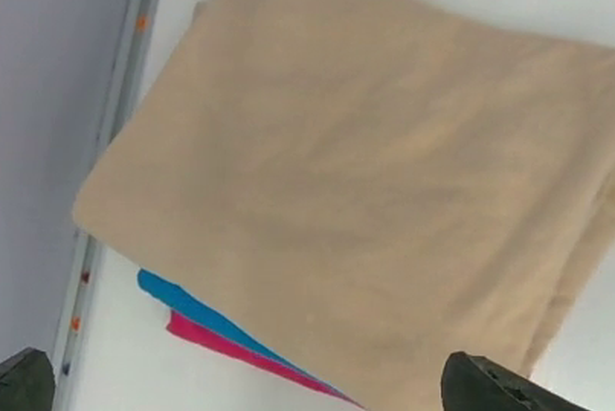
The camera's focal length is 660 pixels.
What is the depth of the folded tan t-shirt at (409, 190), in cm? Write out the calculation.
True size: about 27.9 cm
Edges: (156, 81), (593, 270)
Size in the image = sqrt((593 - 156)^2 + (270 - 81)^2) = 476 px
Distance = focal length * true size / size in the image = 660 * 27.9 / 476 = 38.7 cm
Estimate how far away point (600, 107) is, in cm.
34.5
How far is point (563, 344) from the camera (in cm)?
40.1
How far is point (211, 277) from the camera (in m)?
0.382
